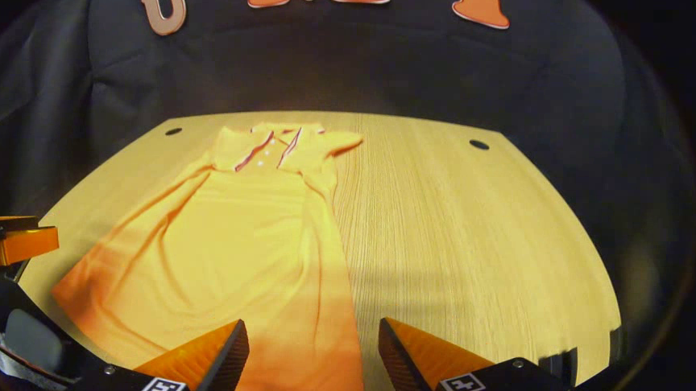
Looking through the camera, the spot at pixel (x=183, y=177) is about 36.5 centimeters away.
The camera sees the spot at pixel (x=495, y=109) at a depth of 63.4 centimeters.
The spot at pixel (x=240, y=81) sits 65.4 centimeters from the camera.
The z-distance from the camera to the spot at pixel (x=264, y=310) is 20.0 centimeters.
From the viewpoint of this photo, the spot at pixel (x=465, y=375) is 6.6 centimeters away.
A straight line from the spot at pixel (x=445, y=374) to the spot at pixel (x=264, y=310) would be 17.5 centimeters long.
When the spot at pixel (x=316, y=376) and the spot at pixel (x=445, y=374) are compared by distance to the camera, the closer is the spot at pixel (x=445, y=374).
